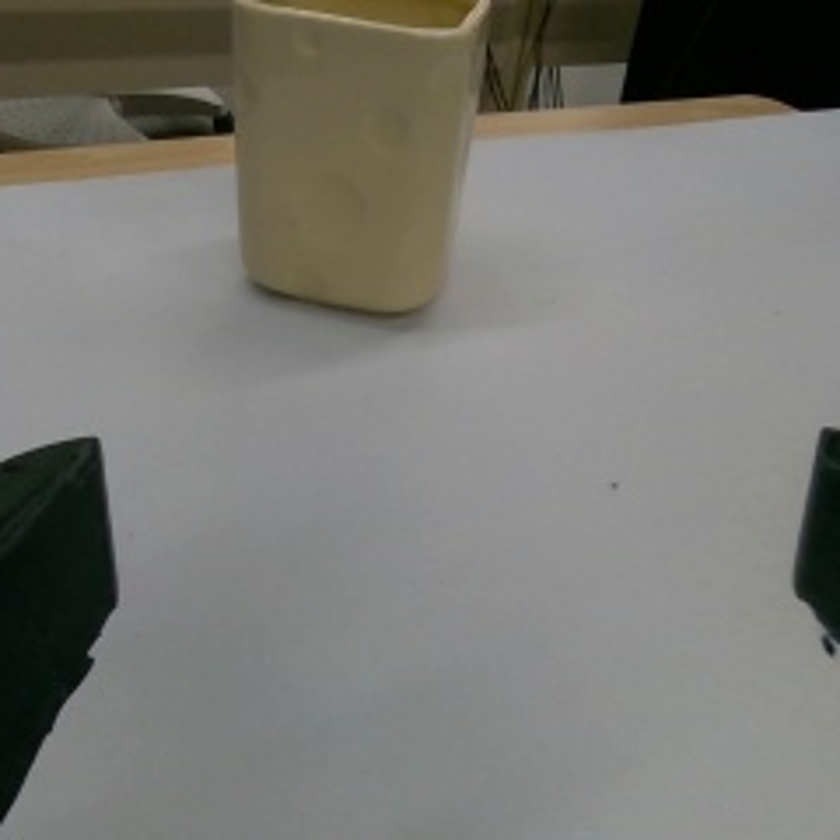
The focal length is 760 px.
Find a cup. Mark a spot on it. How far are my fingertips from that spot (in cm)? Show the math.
Where the fingertips would meet: pixel (439, 470), depth ≈ 11.4 cm
Cup: pixel (358, 148), depth ≈ 25.9 cm
Forward = object depth − fingertip depth = 25.9 − 11.4 = 14.5 cm
Right of the fingertips ≈ -1.5 cm
Down from the fingertips ≈ -10.0 cm
Straight-line distance = √(forward² + right² + down²) = √(14.5² + (-1.5)² + (-10.0)²) = 17.7 cm
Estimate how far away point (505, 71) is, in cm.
162.3
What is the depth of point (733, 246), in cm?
38.8
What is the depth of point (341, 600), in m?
0.206
